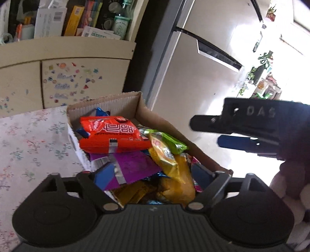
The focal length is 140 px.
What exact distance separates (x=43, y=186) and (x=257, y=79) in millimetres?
3248

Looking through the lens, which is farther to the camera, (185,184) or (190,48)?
(190,48)

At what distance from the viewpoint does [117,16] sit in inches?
12.59

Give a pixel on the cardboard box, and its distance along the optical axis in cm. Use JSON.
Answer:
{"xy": [124, 102], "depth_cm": 33.3}

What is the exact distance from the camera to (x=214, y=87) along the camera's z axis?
1.948ft

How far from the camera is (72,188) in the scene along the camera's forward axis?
0.081 metres

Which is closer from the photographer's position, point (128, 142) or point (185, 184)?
point (128, 142)

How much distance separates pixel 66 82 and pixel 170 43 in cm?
31.1

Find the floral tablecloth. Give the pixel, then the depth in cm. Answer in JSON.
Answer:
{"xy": [33, 136], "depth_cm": 25.0}

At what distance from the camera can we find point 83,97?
39.5 centimetres

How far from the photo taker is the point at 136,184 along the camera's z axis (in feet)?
0.717

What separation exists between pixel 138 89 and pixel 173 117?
0.177m

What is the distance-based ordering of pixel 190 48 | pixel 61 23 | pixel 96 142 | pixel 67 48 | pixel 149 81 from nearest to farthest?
pixel 96 142 < pixel 61 23 < pixel 67 48 < pixel 190 48 < pixel 149 81

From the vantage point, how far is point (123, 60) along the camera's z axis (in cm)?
39.1

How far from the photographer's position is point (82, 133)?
23.0 centimetres

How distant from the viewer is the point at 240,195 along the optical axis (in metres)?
0.061

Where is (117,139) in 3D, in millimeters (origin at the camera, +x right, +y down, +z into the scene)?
(-45, 12, 182)

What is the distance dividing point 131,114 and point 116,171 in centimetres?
22.7

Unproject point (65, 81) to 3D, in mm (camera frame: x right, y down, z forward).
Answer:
(-239, -131, 325)
